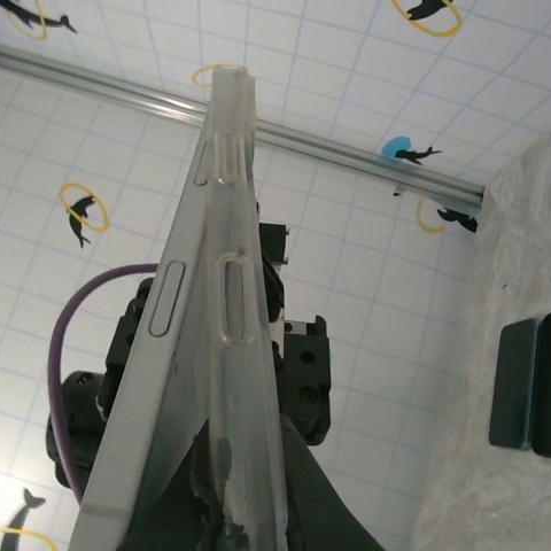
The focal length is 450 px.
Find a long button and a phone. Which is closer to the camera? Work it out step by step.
Long button: pixel (175, 270), depth ≈ 10.2 cm
Phone: pixel (512, 419), depth ≈ 49.0 cm
Comparison: 10.2 < 49.0
Answer: long button
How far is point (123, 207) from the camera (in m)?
0.81
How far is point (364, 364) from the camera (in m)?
0.76
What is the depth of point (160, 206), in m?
0.81
